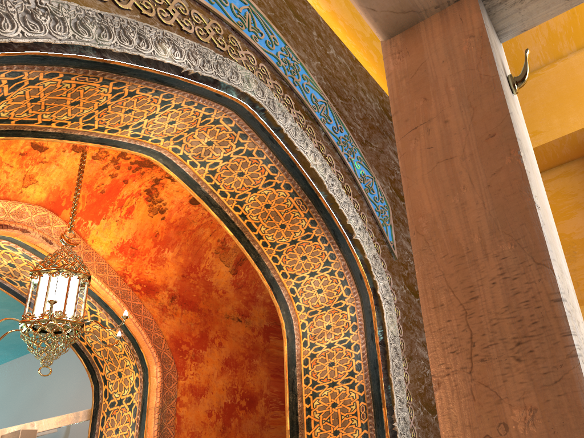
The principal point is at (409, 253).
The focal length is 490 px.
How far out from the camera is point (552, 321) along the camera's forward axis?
793 mm

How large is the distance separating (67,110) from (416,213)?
3305 millimetres

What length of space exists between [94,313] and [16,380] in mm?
4184

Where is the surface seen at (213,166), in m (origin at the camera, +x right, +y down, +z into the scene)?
(-1.79, -0.79, 4.41)

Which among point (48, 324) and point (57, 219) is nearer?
point (48, 324)

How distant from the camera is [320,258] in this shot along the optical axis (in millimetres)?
4899

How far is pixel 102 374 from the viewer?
20.7 feet

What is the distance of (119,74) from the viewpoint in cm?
301

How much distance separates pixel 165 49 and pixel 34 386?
25.3ft

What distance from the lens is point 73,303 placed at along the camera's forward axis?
4290 millimetres

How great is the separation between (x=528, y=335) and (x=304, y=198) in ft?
13.1

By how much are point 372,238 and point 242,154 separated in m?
1.60

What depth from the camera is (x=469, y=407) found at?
0.81m

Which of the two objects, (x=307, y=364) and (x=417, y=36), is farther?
(x=307, y=364)

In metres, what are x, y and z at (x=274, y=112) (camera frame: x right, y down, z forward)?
(-1.14, -1.18, 4.05)

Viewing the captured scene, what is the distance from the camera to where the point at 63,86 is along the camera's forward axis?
2898 mm

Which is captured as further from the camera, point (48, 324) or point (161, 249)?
point (161, 249)

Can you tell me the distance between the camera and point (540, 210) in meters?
0.88

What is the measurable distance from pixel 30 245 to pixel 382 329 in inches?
155

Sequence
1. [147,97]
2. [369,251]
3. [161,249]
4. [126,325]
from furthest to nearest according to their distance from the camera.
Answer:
[161,249], [126,325], [369,251], [147,97]

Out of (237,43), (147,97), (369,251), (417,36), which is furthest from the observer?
(369,251)

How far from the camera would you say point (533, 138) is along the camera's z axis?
6.90m

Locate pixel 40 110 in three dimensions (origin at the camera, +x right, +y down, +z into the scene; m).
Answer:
(-2.36, -0.91, 3.08)
